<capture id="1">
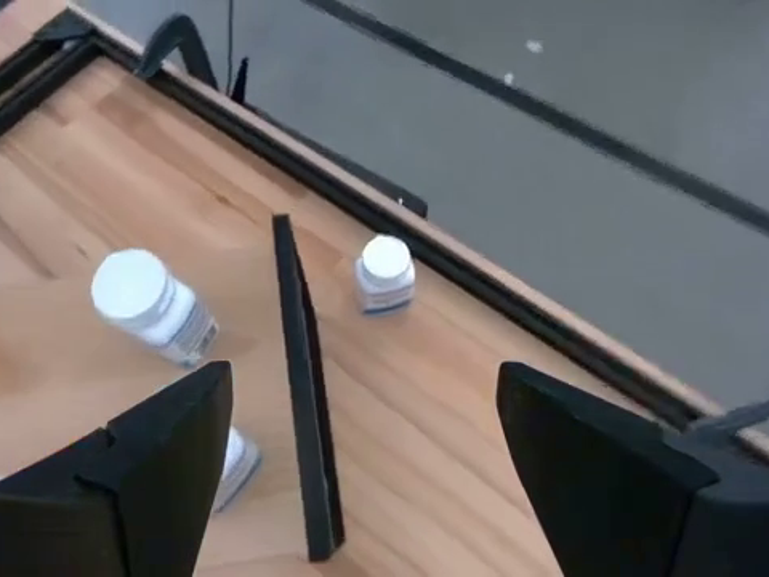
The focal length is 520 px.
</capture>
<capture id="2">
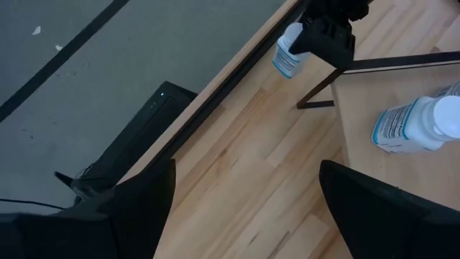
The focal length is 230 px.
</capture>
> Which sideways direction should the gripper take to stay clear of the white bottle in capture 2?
Left.
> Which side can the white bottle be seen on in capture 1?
Left.
